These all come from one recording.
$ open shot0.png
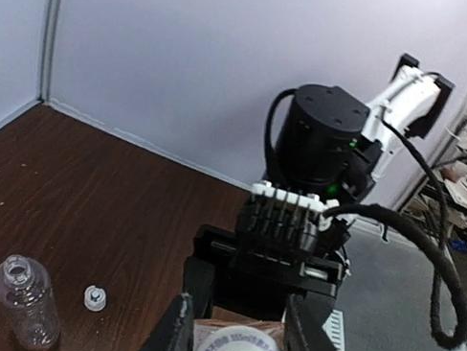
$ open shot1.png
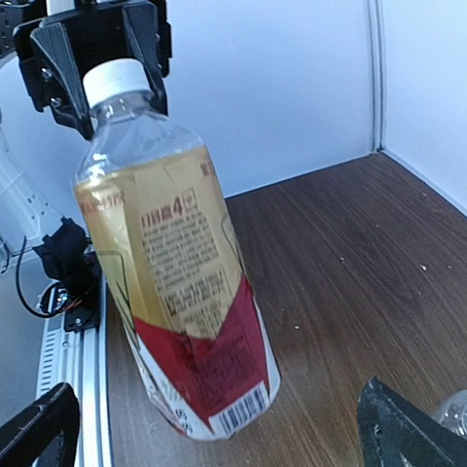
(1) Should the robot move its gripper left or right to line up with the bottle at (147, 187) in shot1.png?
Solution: Left
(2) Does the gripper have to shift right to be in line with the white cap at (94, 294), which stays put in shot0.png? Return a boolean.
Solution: False
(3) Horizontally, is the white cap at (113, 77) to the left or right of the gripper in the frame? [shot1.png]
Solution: Left
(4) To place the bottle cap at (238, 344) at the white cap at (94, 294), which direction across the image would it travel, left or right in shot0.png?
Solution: Left
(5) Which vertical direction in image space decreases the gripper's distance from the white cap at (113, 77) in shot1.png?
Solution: Up
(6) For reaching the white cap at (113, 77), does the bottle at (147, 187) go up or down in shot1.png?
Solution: Up
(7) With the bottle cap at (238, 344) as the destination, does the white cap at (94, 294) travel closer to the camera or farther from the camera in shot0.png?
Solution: Closer
